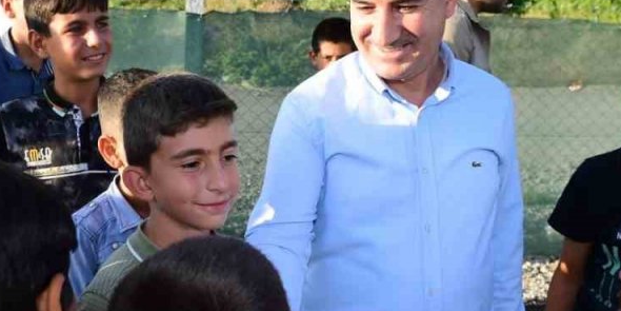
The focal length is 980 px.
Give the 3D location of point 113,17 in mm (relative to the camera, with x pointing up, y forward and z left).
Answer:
(832, 5817, 1189)

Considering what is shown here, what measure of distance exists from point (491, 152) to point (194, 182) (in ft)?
2.50

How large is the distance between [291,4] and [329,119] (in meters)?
17.6

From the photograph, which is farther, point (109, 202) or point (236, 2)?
point (236, 2)

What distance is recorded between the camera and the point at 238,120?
6061 mm

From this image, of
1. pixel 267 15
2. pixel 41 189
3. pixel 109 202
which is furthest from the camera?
pixel 267 15

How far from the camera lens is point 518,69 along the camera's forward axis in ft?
20.1

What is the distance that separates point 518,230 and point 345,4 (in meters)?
17.1

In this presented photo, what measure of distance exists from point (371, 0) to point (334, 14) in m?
3.32

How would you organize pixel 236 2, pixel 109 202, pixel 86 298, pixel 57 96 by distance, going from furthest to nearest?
pixel 236 2, pixel 57 96, pixel 109 202, pixel 86 298

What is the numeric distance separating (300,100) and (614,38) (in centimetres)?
416

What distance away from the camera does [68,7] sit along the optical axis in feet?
11.6

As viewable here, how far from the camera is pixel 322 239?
251 cm

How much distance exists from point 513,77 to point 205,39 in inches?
75.0

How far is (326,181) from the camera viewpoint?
246cm

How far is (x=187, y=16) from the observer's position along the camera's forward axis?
568 centimetres

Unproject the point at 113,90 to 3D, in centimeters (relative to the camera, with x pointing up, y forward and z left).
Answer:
(20, 299, 61)

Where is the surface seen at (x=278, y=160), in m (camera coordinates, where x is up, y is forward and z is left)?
(-0.01, 2.42, 0.08)

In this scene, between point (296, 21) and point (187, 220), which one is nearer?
point (187, 220)

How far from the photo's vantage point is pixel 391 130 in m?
2.44

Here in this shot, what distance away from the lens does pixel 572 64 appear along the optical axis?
6173mm

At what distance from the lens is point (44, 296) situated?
1269mm

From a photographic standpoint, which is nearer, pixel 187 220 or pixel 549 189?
pixel 187 220
